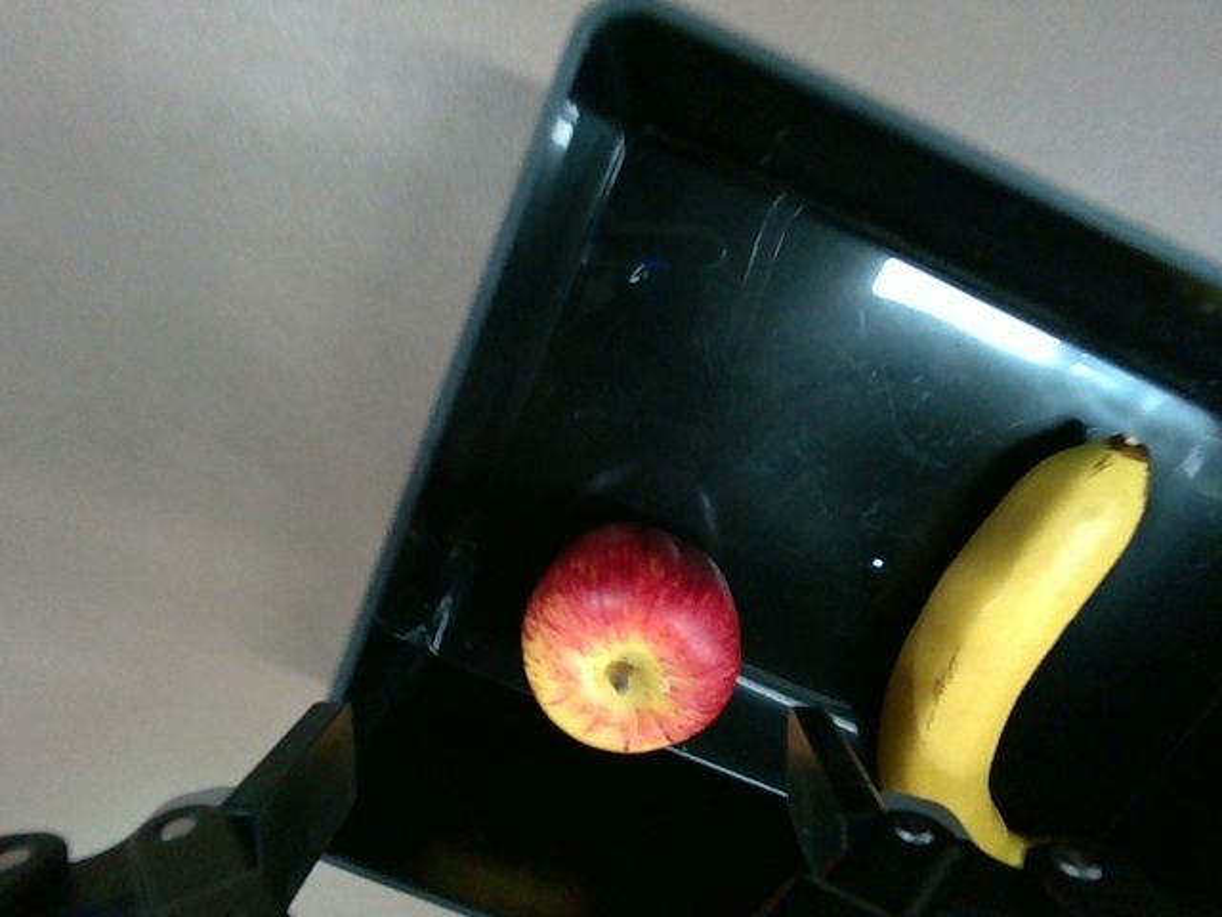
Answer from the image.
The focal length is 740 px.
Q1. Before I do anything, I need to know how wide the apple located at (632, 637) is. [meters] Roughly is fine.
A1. 0.07 meters

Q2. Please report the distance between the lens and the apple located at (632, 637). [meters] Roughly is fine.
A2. 0.23 meters

